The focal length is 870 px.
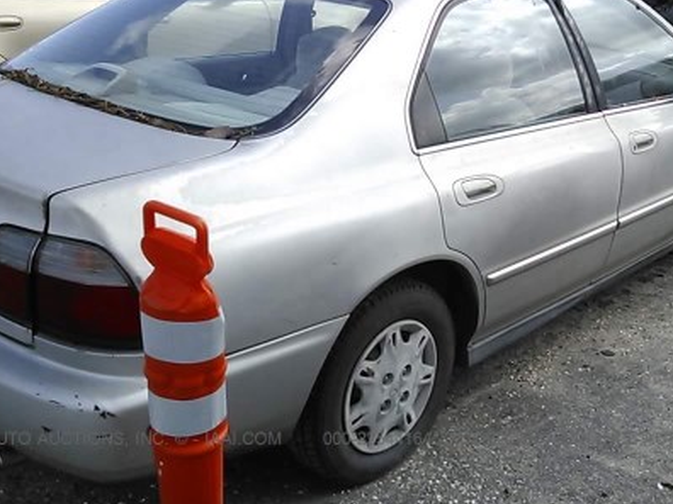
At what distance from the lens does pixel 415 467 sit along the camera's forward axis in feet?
9.24

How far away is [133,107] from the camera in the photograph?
254 centimetres

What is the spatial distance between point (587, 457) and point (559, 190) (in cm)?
89

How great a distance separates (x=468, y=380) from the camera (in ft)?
11.0

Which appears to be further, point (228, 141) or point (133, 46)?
point (133, 46)

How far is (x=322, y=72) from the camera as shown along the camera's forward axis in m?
2.51

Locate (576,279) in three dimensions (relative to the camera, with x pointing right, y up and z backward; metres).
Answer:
(0.90, -0.10, -3.29)

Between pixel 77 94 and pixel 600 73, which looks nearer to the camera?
pixel 77 94

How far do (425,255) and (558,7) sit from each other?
131cm

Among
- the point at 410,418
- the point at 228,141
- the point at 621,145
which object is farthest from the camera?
the point at 621,145

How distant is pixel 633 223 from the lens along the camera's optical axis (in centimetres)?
347

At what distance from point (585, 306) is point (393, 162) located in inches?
73.7

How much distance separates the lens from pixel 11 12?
5168mm

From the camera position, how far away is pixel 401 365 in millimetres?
2636

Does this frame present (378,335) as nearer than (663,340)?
Yes

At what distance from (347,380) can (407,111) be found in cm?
81

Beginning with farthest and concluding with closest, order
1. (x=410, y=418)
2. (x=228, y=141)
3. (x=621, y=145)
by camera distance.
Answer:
(x=621, y=145)
(x=410, y=418)
(x=228, y=141)

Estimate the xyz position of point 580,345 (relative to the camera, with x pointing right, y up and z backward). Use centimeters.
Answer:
(101, -39, -365)

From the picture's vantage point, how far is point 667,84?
3.70 metres

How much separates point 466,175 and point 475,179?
4 cm

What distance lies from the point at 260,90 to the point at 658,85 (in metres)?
1.91

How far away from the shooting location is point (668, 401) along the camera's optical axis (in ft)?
10.8

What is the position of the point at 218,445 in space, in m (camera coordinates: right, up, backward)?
(-0.20, -0.32, -1.46)
